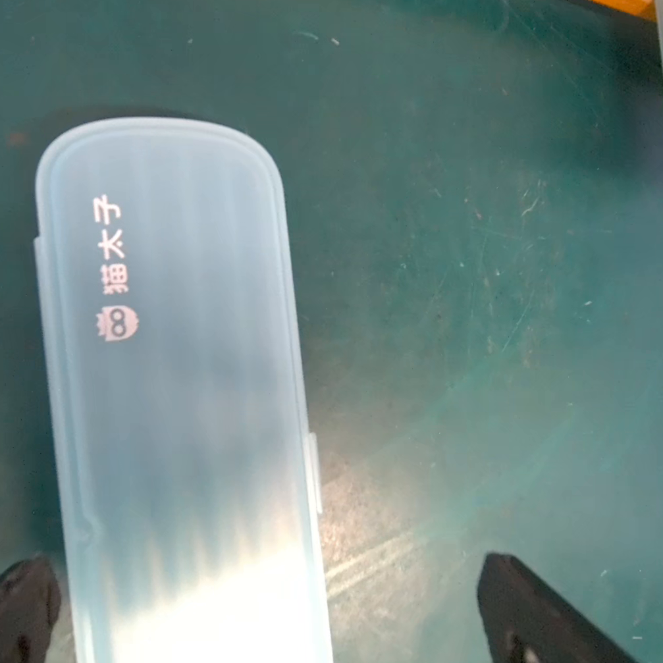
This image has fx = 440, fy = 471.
the pale blue case at pixel (179, 364) left or right of hand:
Left.
axial distance tip to the pale blue case at pixel (179, 364):
4.8 cm.
